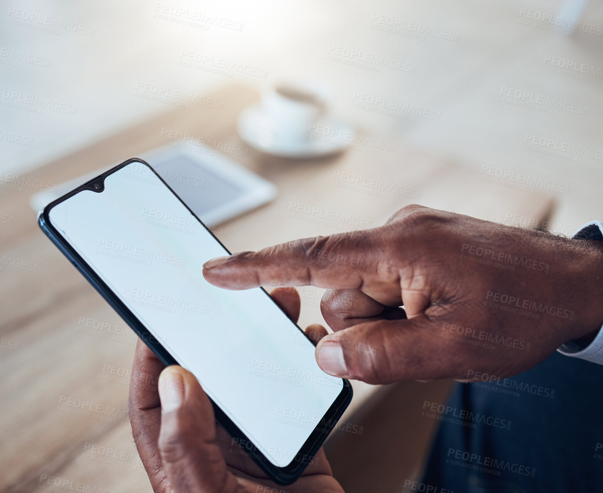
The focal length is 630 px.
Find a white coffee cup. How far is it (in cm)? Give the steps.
Location: (293, 108)
Edges: (263, 113), (326, 103)
Size in pixels = √((326 − 263)² + (113 − 103)²) = 64 px
True size ≈ 8.0 cm
Distance from the camera = focal length × true size / size in pixels = 630 × 8.0 / 64 = 78.8 cm
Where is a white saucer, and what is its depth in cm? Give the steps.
Location: (291, 145)
Edges: (236, 128), (348, 143)
Size in pixels = √((348 − 236)² + (143 − 128)²) = 113 px
True size ≈ 14.4 cm
Distance from the camera = focal length × true size / size in pixels = 630 × 14.4 / 113 = 80.3 cm
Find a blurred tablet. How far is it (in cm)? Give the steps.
Location: (194, 184)
Edges: (31, 196), (276, 187)
Size in pixels = √((276 − 31)² + (196 − 187)²) = 245 px
True size ≈ 28.3 cm
Distance from the camera = focal length × true size / size in pixels = 630 × 28.3 / 245 = 72.8 cm
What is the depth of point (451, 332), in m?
0.481
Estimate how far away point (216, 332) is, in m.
0.526
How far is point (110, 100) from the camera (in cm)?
85.5
